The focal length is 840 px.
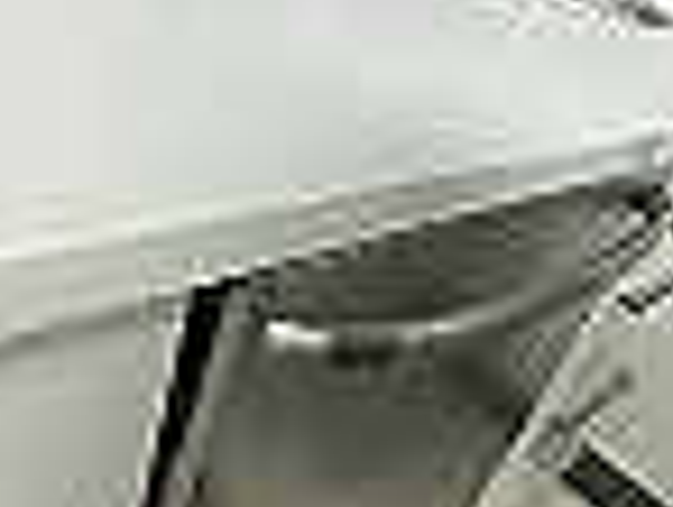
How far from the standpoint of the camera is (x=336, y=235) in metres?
0.455

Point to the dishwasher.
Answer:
(364, 493)

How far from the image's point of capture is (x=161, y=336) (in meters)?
0.442

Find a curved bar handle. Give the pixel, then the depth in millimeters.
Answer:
(474, 318), 538 millimeters

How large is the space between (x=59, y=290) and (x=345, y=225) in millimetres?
158

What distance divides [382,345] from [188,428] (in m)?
0.121

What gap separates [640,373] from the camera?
1.489 meters

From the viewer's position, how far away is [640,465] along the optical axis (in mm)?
1529

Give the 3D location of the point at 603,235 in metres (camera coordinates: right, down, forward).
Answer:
(0.249, -0.018, 0.757)

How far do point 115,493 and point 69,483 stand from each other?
0.040m

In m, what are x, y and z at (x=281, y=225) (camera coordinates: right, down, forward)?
(-0.025, -0.013, 0.418)

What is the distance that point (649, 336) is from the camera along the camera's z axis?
54.45 inches

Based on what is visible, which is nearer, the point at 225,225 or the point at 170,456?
the point at 225,225

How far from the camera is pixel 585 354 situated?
111.2cm

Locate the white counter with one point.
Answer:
(161, 124)

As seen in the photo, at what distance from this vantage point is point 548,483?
163.3 cm

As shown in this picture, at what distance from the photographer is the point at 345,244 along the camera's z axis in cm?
46.8

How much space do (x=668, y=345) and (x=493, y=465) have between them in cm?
53.6
